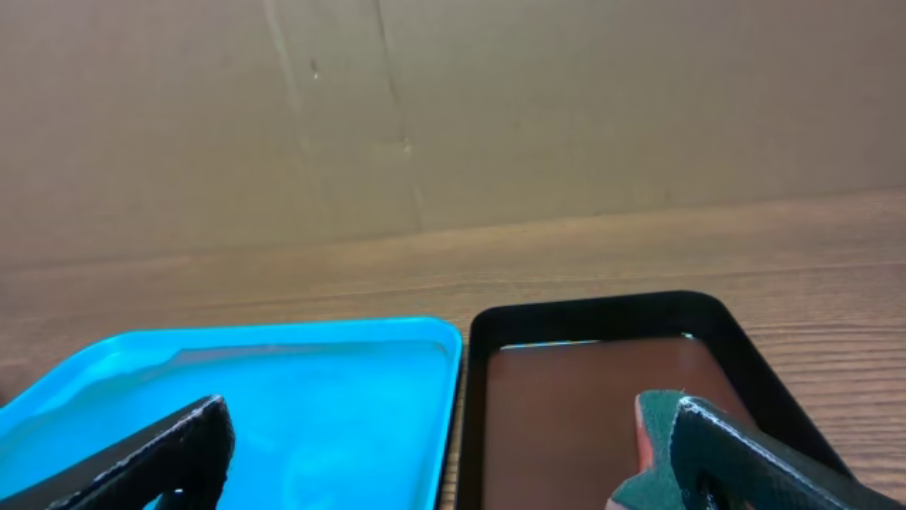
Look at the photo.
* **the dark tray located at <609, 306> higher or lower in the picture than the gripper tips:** Higher
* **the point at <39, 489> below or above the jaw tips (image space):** Below
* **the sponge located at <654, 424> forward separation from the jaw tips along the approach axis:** 14.1 centimeters
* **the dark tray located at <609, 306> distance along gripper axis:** 24.3 centimeters
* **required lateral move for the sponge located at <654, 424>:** Right
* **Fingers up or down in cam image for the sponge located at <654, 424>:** Down
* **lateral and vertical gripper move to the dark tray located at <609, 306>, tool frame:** Right: 12.6 centimeters / down: 11.9 centimeters
